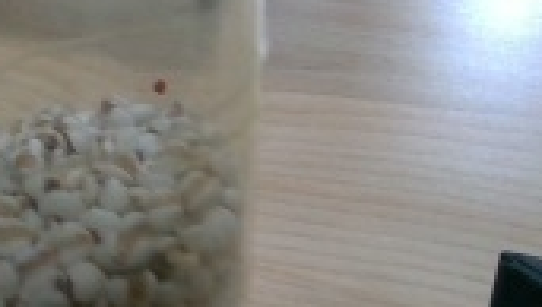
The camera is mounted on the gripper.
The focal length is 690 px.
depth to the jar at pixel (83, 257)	10cm
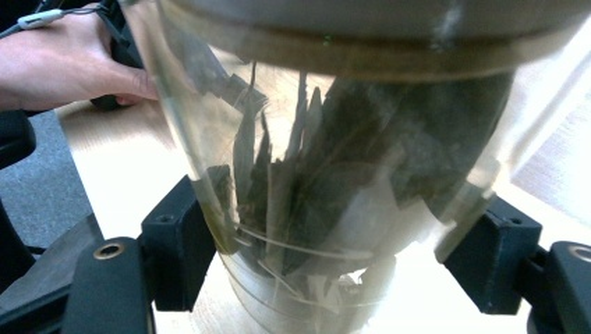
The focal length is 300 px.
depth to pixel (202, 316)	16cm
